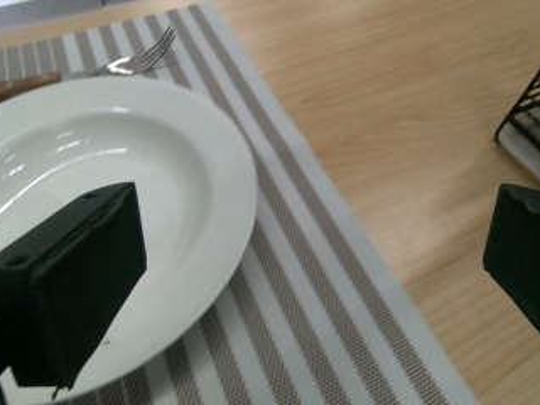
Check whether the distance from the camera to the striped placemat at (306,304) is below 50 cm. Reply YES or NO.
YES

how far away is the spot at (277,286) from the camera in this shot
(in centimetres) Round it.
22 cm

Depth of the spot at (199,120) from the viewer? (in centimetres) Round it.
25 cm

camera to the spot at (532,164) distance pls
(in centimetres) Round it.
25 cm

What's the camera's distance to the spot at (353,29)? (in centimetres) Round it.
36 cm

